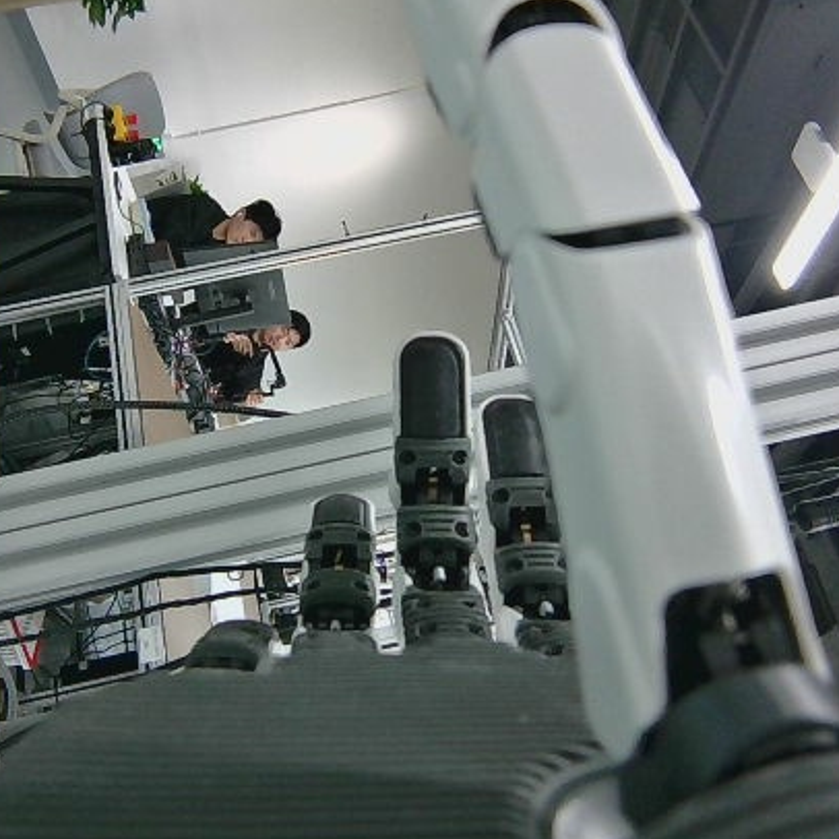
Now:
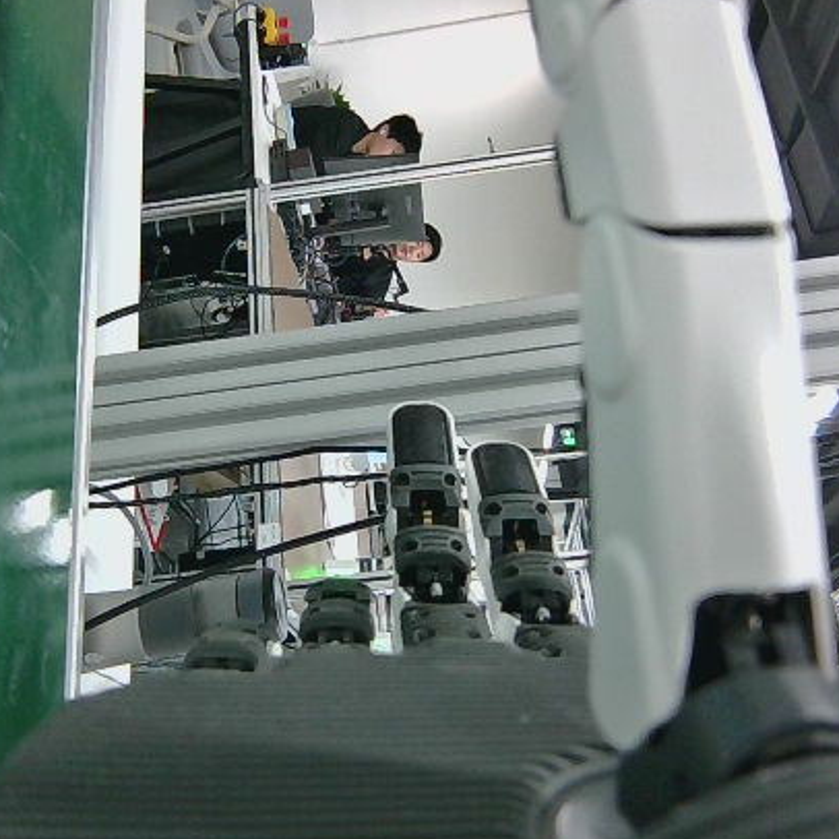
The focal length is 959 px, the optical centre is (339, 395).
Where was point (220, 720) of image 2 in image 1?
on the gripper
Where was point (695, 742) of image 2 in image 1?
on the gripper
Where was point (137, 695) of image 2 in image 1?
on the gripper
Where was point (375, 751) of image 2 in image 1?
on the gripper
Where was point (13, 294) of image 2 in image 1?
out of view
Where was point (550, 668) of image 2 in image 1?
on the gripper
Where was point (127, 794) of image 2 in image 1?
on the gripper
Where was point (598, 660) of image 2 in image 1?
on the gripper
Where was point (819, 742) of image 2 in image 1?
on the gripper
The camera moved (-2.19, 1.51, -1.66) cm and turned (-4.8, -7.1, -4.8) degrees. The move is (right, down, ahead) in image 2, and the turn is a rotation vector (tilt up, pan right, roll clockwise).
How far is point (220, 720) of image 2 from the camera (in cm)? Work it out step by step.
In image 1: it moves with the camera, so can't triangulate
Depth ≈ 9.9 cm
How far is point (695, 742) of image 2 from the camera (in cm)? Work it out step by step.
In image 1: it moves with the camera, so can't triangulate
Depth ≈ 7.2 cm
